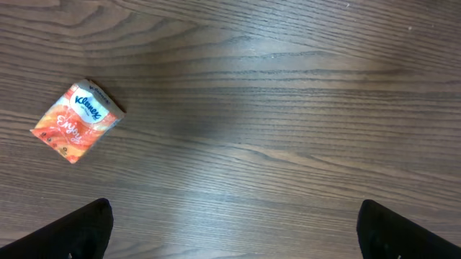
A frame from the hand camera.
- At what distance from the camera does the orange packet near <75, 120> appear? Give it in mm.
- Approximately 231 millimetres.
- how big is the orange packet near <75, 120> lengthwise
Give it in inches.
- Roughly 3.1 inches.
